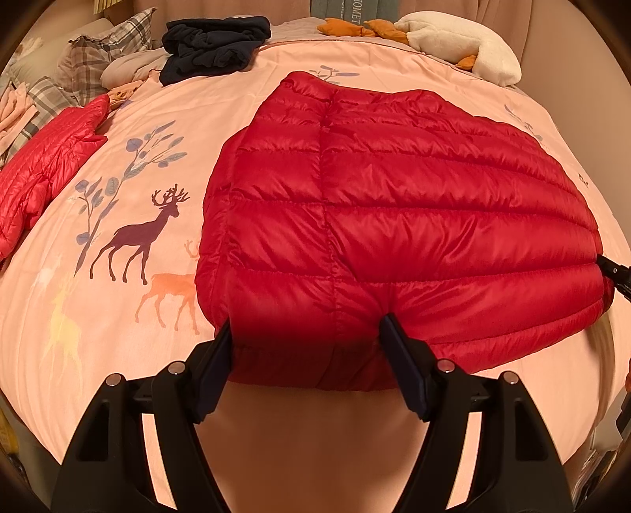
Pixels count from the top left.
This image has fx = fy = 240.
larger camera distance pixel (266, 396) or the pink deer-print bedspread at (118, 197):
the pink deer-print bedspread at (118, 197)
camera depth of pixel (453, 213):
4.2 in
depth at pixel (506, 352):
4.0 in
